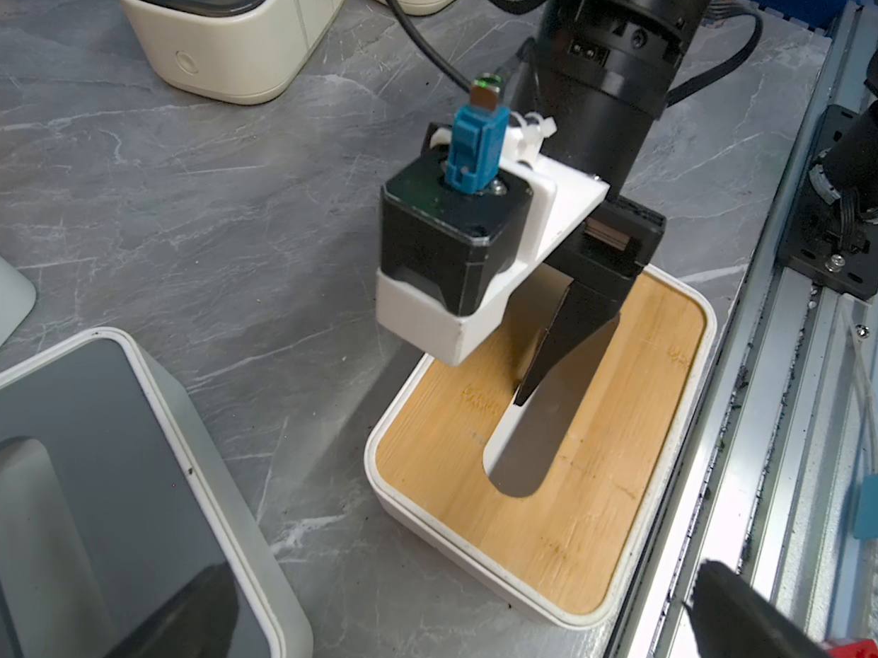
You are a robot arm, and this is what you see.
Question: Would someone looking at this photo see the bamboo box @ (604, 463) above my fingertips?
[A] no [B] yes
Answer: B

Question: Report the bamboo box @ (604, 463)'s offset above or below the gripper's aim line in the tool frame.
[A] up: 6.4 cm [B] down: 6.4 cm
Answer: B

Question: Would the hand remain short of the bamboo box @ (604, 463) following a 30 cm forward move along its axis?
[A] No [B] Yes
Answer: A

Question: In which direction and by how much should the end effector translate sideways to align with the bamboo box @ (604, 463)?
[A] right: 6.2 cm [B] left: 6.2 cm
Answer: A

